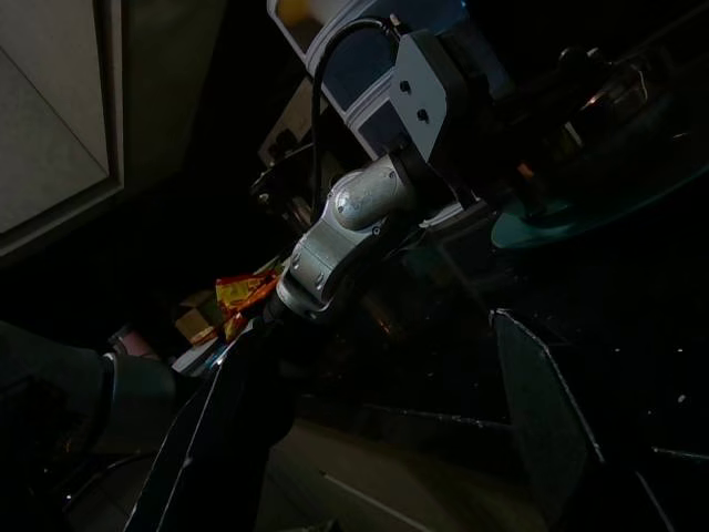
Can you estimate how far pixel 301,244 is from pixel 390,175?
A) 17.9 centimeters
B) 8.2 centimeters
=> B) 8.2 centimeters
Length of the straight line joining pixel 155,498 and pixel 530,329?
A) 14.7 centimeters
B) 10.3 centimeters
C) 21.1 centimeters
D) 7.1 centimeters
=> D) 7.1 centimeters
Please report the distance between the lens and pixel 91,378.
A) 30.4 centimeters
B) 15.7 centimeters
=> A) 30.4 centimeters
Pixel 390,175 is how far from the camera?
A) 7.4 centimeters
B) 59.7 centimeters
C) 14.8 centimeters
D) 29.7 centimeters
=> D) 29.7 centimeters
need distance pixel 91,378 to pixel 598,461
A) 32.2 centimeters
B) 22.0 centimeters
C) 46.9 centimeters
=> A) 32.2 centimeters
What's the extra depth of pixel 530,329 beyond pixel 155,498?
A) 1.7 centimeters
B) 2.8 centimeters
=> B) 2.8 centimeters
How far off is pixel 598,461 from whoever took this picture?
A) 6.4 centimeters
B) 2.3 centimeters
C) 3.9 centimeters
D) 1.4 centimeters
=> A) 6.4 centimeters
